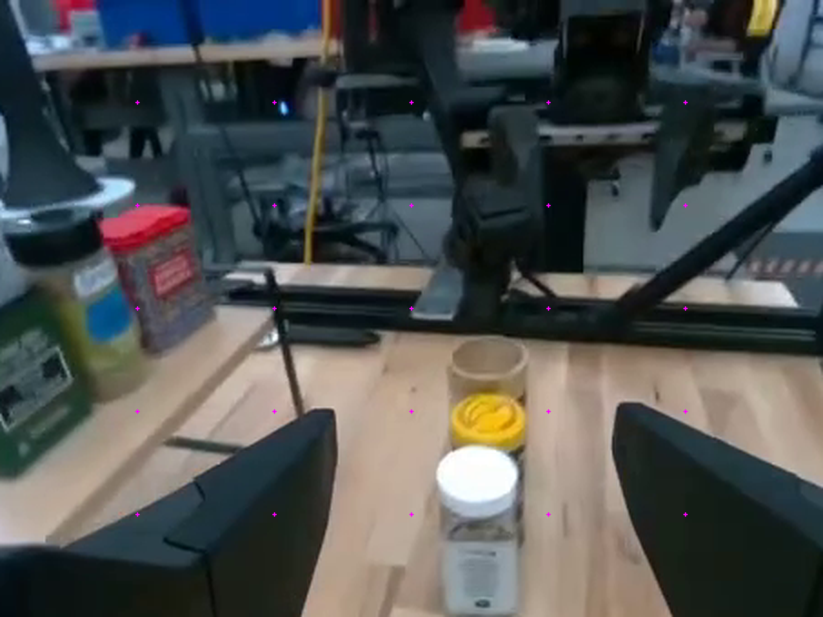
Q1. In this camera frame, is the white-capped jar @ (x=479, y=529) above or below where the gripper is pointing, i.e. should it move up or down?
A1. Down, toward the white-capped jar @ (x=479, y=529).

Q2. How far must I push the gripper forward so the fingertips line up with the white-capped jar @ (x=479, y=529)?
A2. About 0.173 meters, forward only.

